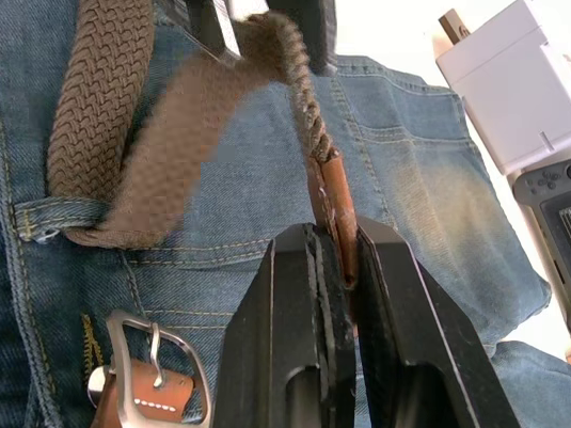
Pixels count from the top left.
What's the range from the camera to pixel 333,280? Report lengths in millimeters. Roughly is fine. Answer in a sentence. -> In this image, the depth of pixel 333,280 is roughly 73mm.
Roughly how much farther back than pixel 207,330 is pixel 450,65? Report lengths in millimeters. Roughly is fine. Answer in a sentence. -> How much farther pixel 450,65 is than pixel 207,330 from the camera: 348mm.
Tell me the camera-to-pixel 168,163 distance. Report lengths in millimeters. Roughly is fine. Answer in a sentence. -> Pixel 168,163 has a depth from the camera of 143mm.
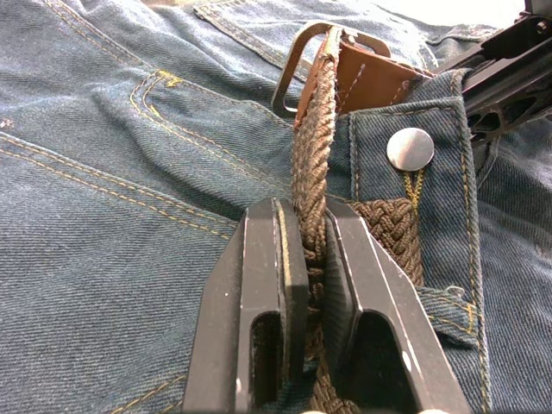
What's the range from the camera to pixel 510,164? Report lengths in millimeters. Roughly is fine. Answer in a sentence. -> In this image, the depth of pixel 510,164 is roughly 148mm.
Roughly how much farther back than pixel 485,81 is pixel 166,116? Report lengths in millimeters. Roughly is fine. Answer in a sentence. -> How much farther pixel 166,116 is than pixel 485,81 from the camera: 44mm.
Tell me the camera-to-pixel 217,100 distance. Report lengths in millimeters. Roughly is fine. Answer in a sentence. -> Pixel 217,100 has a depth from the camera of 176mm.
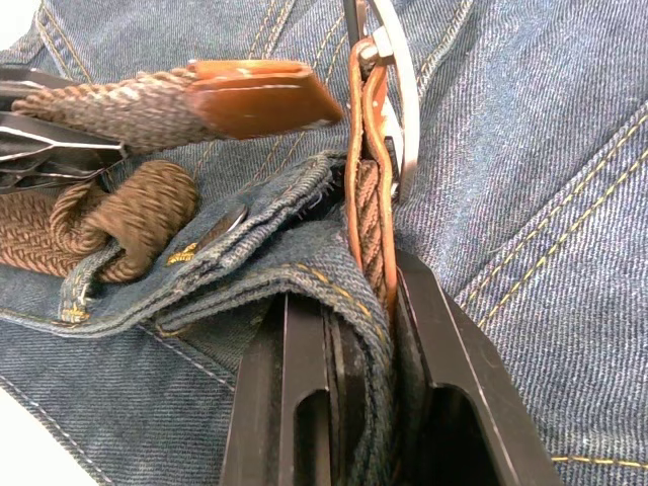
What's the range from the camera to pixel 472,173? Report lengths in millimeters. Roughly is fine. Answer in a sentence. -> In this image, the depth of pixel 472,173 is roughly 104mm.
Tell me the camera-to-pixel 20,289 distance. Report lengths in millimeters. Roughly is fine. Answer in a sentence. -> Pixel 20,289 has a depth from the camera of 131mm.
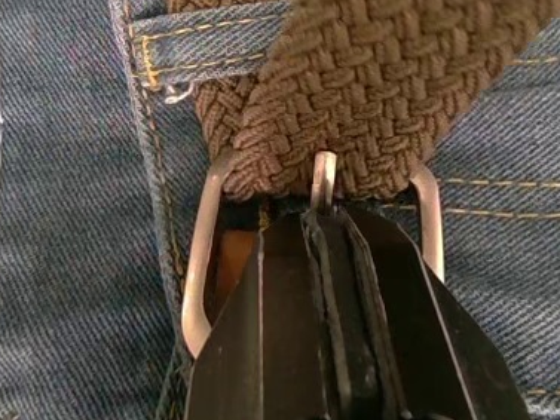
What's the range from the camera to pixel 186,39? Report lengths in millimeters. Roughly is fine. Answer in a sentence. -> In this image, the depth of pixel 186,39 is roughly 102mm.
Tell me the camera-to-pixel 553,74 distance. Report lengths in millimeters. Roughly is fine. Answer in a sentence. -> Pixel 553,74 has a depth from the camera of 105mm.
